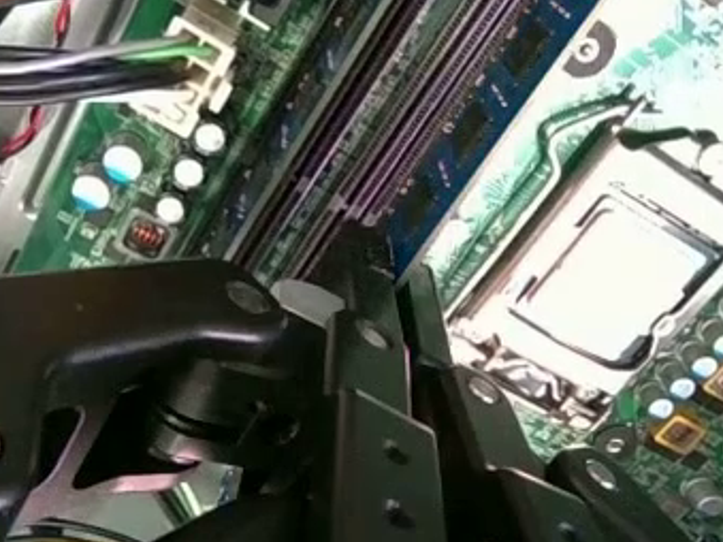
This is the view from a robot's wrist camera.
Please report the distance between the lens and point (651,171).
7.2 inches.

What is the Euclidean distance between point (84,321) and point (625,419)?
6.4 inches.

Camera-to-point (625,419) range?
8.6 inches.

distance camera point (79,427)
3.7 inches.

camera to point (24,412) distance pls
3.0 inches.

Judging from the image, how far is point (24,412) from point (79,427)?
0.7 inches.

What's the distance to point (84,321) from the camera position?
3.7 inches.

